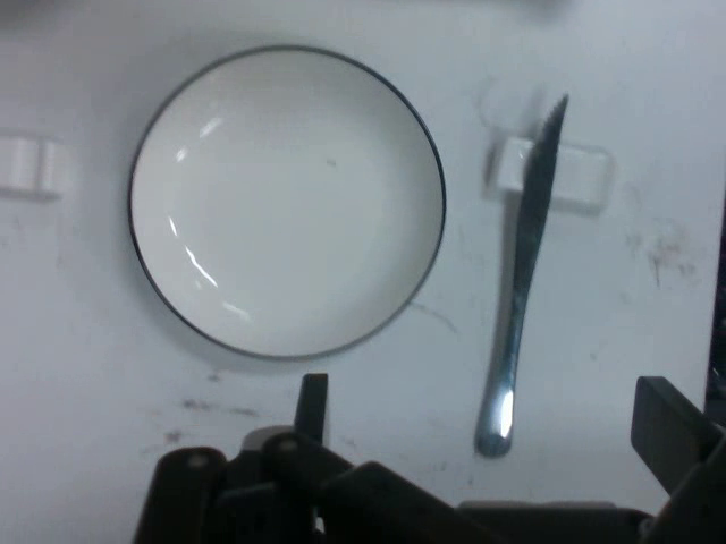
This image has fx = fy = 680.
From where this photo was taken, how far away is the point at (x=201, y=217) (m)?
0.411 meters.
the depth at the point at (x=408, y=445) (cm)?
42.2 centimeters.
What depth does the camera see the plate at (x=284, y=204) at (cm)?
41.3 centimeters.
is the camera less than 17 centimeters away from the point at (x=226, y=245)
No.
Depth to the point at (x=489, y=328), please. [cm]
42.0 centimeters.
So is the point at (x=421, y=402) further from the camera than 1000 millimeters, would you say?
No.
